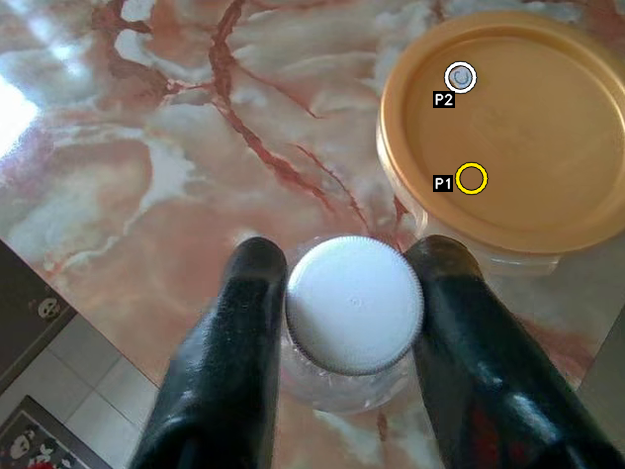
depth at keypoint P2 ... 202 mm.
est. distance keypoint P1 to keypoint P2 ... 56 mm.
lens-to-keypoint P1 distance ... 187 mm.
